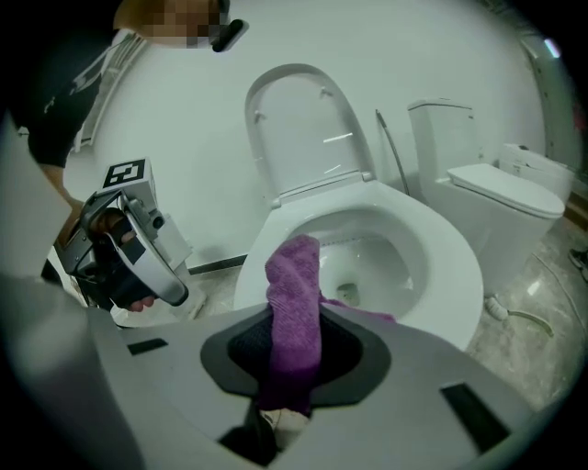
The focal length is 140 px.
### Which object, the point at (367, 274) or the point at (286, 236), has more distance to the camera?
The point at (367, 274).

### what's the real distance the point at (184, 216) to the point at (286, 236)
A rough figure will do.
123 centimeters.

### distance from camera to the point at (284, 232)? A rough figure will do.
33 centimeters.

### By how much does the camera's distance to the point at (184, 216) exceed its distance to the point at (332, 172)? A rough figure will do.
58 centimeters.

